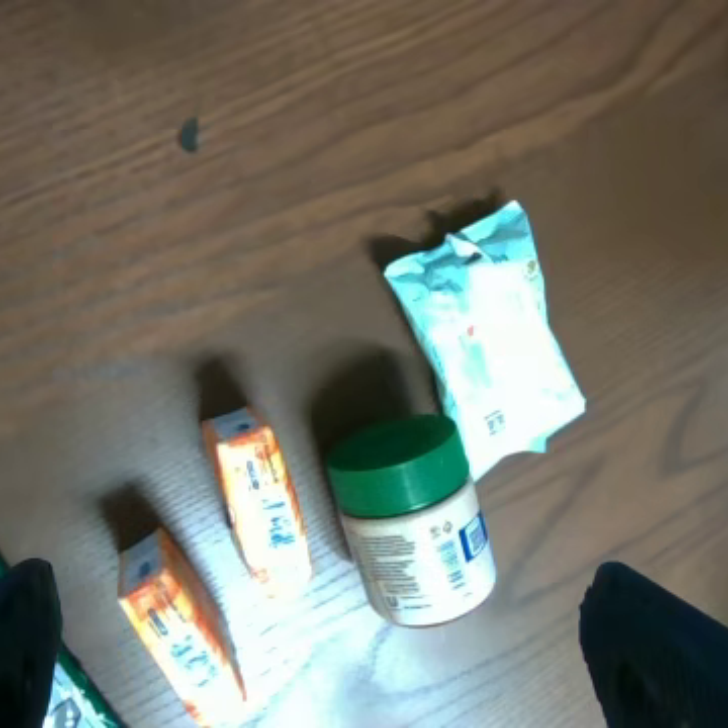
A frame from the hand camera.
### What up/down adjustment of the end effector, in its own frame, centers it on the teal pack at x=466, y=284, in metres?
The up/down offset of the teal pack at x=466, y=284 from the tool axis, in the end effector's frame, is 0.035 m down.

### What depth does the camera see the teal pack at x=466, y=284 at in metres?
The depth is 0.326 m.

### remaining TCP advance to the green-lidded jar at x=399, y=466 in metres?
0.168 m along the approach axis.

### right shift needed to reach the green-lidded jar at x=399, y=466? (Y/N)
Y

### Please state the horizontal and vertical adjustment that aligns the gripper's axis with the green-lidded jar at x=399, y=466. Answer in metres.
The gripper should go 0.037 m right and 0.094 m down.

